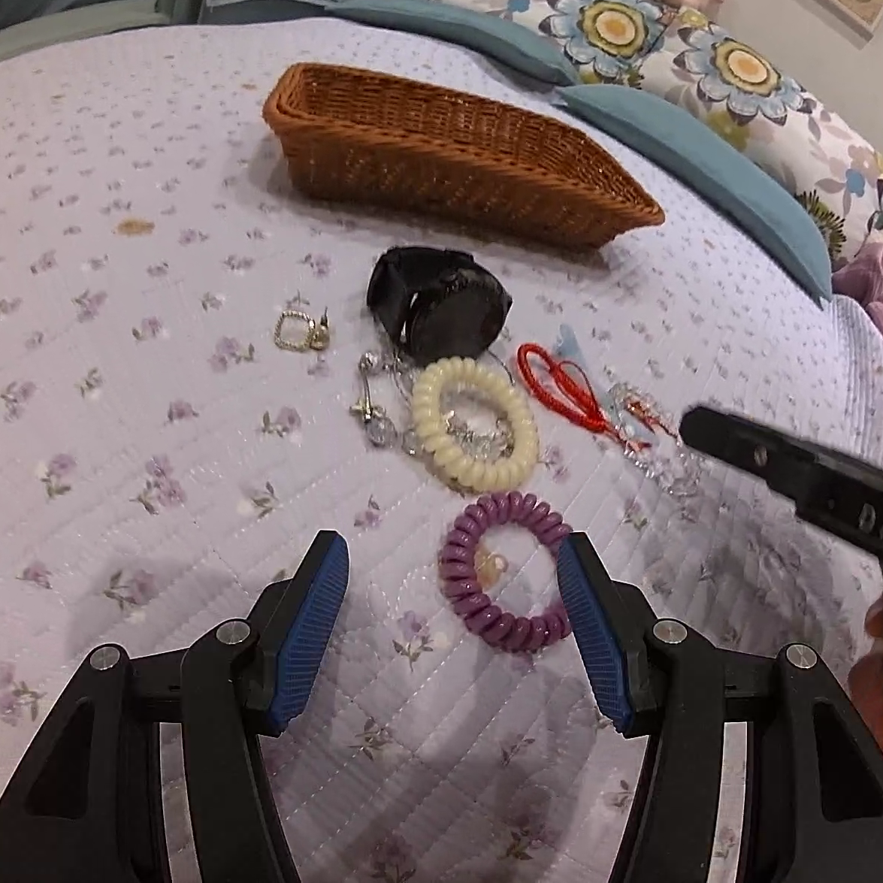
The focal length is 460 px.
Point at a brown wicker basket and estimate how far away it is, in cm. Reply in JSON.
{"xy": [359, 134], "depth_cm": 21.0}
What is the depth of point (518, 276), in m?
0.28
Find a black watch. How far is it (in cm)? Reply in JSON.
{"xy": [434, 300], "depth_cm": 17.7}
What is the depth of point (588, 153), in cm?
37.5
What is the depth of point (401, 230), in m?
0.27
